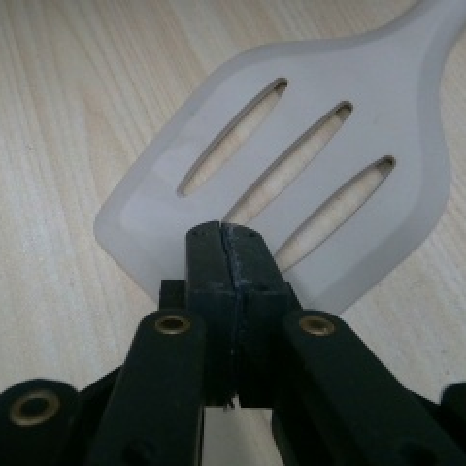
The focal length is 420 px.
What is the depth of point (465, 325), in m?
0.106
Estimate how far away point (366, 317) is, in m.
0.109
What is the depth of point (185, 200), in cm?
11.4
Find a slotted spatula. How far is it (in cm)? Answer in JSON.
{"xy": [371, 72], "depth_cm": 12.8}
